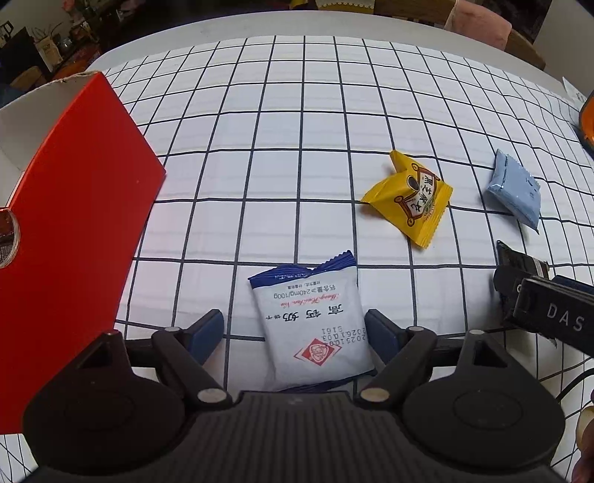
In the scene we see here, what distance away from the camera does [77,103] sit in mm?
96

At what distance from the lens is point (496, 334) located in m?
0.149

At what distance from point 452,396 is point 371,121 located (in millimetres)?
223

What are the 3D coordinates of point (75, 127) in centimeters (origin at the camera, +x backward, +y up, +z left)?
(-10.1, 6.2, 11.4)

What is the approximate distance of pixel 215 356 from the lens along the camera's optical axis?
6.03 inches

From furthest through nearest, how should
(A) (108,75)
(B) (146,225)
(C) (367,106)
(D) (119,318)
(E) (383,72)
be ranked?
1. (A) (108,75)
2. (E) (383,72)
3. (C) (367,106)
4. (B) (146,225)
5. (D) (119,318)

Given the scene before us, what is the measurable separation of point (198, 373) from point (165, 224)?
0.479 feet

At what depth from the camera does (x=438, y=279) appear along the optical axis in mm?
166

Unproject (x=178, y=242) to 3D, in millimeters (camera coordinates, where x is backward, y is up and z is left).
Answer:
(-182, 4, 80)

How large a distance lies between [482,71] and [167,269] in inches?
17.55

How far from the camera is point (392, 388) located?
0.060 m

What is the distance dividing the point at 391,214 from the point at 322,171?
6.0 centimetres

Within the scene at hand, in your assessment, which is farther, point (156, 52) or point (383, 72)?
point (156, 52)

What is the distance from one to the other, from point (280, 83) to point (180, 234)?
0.579 ft

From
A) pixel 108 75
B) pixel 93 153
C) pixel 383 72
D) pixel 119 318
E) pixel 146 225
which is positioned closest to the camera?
pixel 93 153

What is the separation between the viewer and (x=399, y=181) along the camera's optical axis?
0.165 metres

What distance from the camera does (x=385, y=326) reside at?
124 millimetres

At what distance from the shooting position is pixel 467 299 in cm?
15.9

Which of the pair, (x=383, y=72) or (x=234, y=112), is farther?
(x=383, y=72)

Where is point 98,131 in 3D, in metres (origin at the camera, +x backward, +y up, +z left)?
(-0.118, 0.066, 0.111)

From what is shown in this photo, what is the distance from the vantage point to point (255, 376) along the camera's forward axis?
14.9cm

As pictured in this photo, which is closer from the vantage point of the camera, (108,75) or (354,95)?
(354,95)
